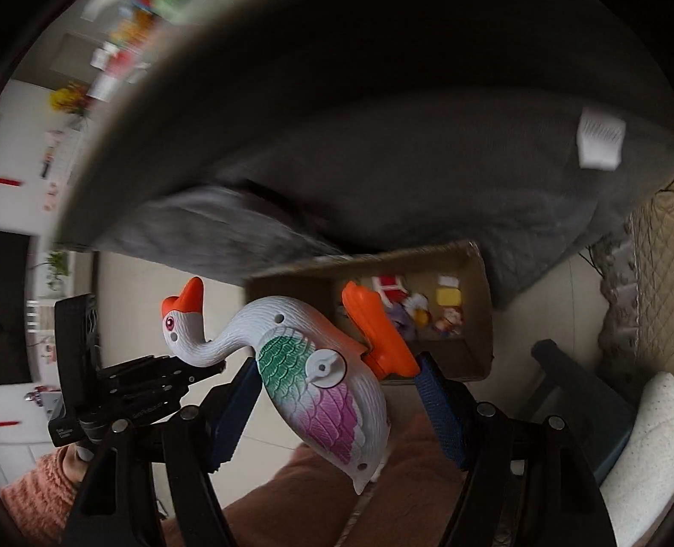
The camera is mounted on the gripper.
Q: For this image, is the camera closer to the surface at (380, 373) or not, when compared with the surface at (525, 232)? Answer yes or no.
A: Yes.
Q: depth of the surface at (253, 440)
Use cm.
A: The z-distance from the camera to the surface at (253, 440) is 88.4 centimetres.
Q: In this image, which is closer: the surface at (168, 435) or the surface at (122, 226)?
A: When the surface at (168, 435) and the surface at (122, 226) are compared by distance to the camera, the closer is the surface at (168, 435).
